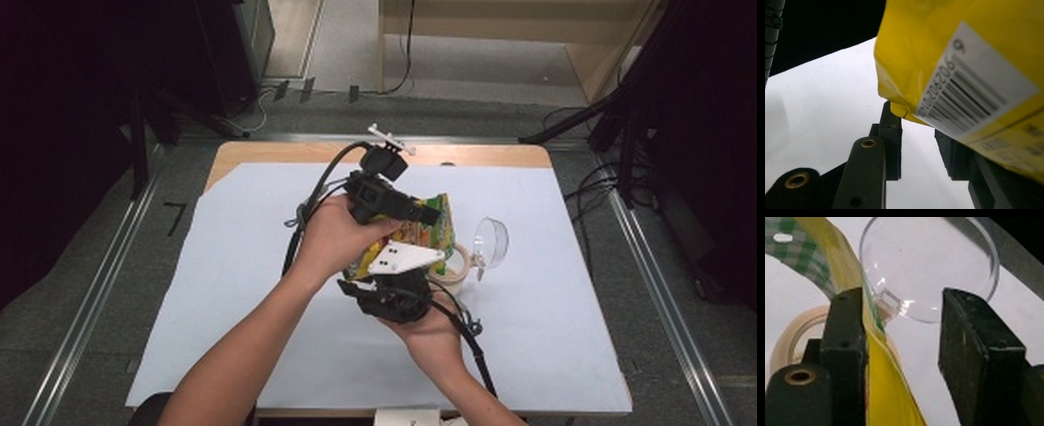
### Camera distance of point (x=937, y=330) (centimetres)?
approx. 38.3cm

### Which is closest to the camera between point (x=822, y=419) and point (x=955, y=252)?
point (x=822, y=419)

### Which one is closer up, point (x=1036, y=377) or point (x=952, y=238)?
point (x=1036, y=377)

